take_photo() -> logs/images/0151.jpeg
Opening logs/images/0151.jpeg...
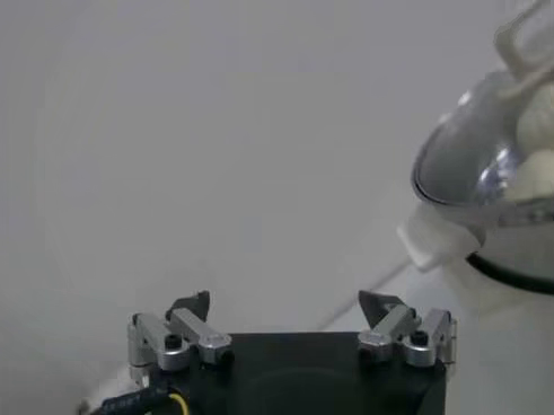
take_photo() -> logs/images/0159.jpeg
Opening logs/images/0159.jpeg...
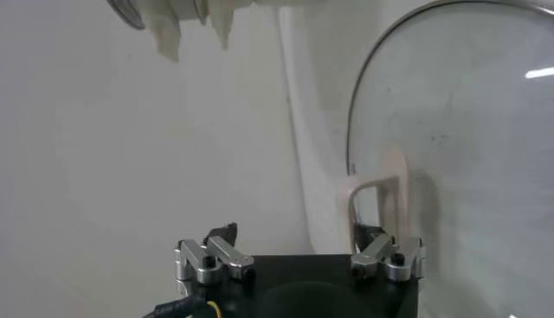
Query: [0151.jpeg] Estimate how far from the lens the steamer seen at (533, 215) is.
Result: 198mm.
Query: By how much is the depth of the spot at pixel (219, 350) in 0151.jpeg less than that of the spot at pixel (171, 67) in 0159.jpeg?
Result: 452mm.
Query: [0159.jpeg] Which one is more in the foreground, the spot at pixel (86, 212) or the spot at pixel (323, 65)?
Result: The spot at pixel (323, 65).
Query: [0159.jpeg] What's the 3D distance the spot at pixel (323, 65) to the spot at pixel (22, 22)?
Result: 589mm.
